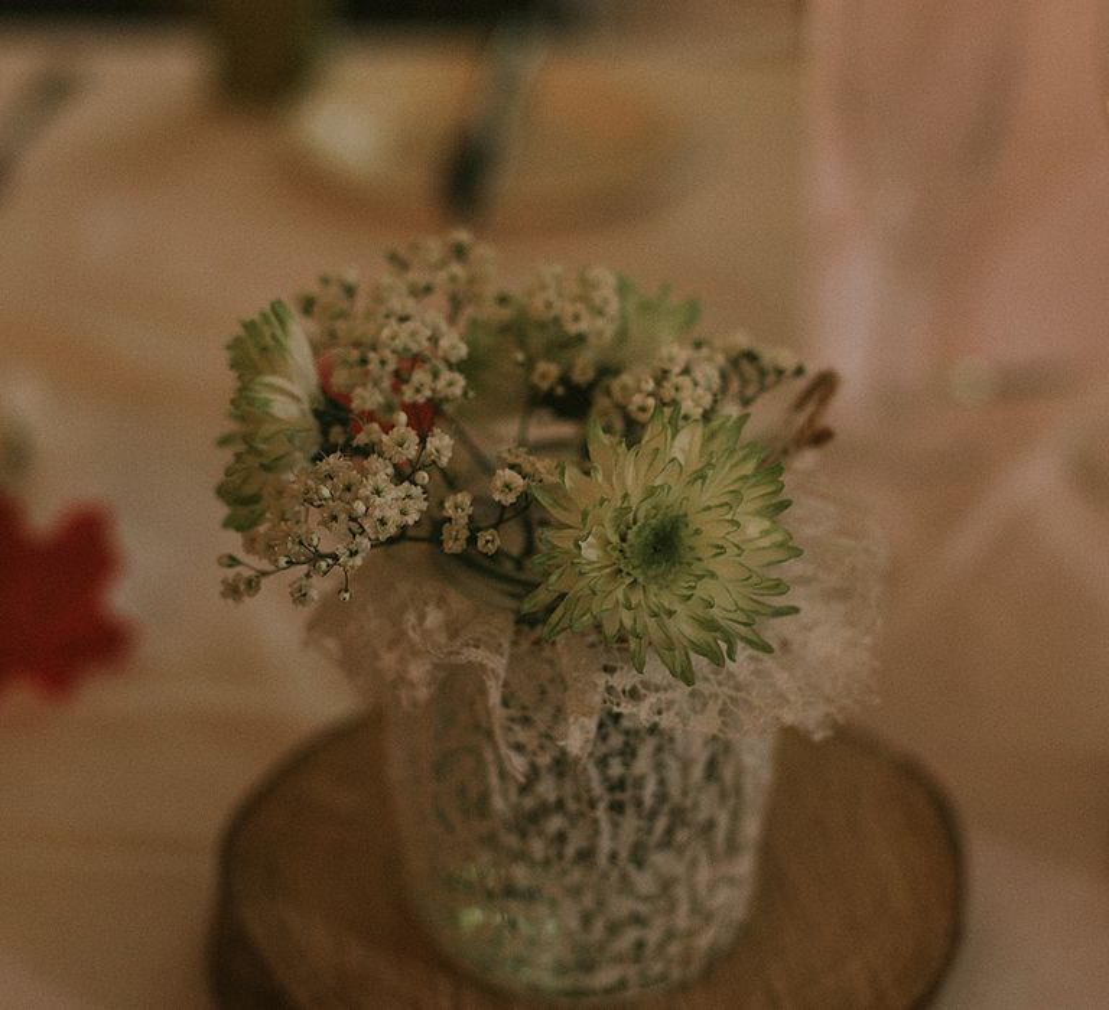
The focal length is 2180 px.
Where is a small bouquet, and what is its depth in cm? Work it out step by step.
Pixel: (542, 476)
Edge pixels: (236, 372), (854, 574)
Apparent span = √((854 - 236)² + (574 - 372)²) = 650 px
True span ≈ 14.3 cm
Depth = focal length × true span / apparent span = 2180 × 14.3 / 650 = 48.0 cm
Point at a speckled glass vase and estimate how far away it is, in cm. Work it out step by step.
Pixel: (572, 841)
Edge pixels: (393, 792), (751, 890)
Apparent span = √((751 - 393)² + (890 - 792)²) = 371 px
True span ≈ 8.7 cm
Depth = focal length × true span / apparent span = 2180 × 8.7 / 371 = 51.1 cm
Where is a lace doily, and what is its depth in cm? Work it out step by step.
Pixel: (595, 674)
Edge pixels: (314, 644), (872, 635)
Apparent span = √((872 - 314)² + (644 - 635)²) = 558 px
True span ≈ 12.5 cm
Depth = focal length × true span / apparent span = 2180 × 12.5 / 558 = 48.8 cm
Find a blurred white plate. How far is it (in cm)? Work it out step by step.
Pixel: (539, 169)
Edge pixels: (288, 123), (680, 157)
Apparent span = √((680 - 288)² + (157 - 123)²) = 393 px
True span ≈ 16.9 cm
Depth = focal length × true span / apparent span = 2180 × 16.9 / 393 = 93.7 cm
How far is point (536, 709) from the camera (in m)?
0.481
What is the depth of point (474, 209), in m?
0.880
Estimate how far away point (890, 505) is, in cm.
74.0
